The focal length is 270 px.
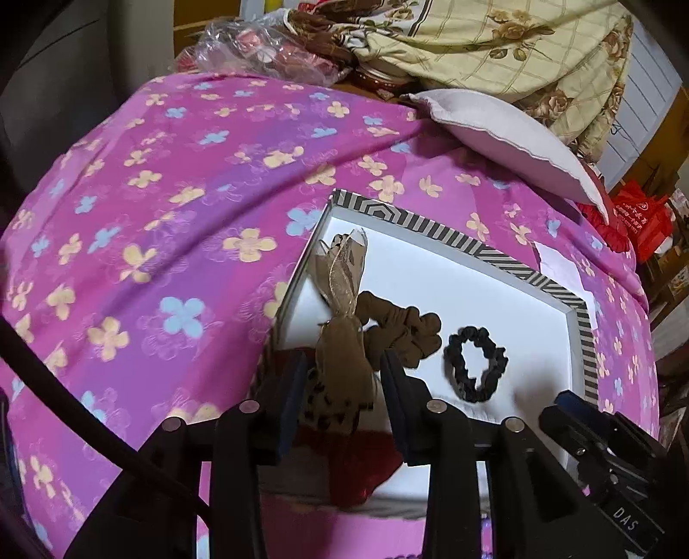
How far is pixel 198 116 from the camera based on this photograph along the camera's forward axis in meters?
0.308

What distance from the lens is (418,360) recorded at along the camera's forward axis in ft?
0.592

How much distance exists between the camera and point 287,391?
3.42 inches

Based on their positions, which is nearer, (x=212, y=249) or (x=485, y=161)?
(x=212, y=249)

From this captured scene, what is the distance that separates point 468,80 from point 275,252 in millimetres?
686

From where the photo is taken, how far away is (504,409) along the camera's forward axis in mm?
187

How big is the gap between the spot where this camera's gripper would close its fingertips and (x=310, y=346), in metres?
0.058

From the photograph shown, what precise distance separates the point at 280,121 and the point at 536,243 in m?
0.414

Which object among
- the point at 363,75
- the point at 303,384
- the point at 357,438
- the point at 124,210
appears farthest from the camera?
the point at 363,75

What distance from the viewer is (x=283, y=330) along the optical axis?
6.74 inches

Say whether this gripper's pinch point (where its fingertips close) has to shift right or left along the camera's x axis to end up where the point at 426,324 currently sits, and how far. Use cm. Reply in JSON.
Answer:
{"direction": "right", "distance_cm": 6.1}

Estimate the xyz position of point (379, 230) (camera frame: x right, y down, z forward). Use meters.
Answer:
(0.032, -0.055, 0.244)

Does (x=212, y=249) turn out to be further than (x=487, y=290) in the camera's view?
No

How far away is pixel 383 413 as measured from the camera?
166 millimetres

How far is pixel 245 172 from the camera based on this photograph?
23.7 cm

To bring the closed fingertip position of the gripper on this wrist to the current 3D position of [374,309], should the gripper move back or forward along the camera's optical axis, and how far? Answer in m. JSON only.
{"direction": "forward", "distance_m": 0.056}

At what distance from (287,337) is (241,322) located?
0.120 feet

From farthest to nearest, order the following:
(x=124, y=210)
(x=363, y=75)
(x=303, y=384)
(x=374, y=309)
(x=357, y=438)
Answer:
1. (x=363, y=75)
2. (x=124, y=210)
3. (x=374, y=309)
4. (x=357, y=438)
5. (x=303, y=384)

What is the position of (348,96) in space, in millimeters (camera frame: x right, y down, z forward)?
(6, -370, 413)

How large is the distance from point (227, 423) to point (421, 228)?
0.712ft

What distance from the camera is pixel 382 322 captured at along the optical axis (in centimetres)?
18.6

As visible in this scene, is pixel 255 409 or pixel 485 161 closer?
pixel 255 409

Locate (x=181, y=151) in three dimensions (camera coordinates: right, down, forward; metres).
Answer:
(-0.216, -0.181, 0.266)

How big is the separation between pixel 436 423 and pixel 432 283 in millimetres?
178

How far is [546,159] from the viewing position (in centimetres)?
28.1

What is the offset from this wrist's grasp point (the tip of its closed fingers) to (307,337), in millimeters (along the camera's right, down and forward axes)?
(-27, 0, 57)

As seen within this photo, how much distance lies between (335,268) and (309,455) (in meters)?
0.120
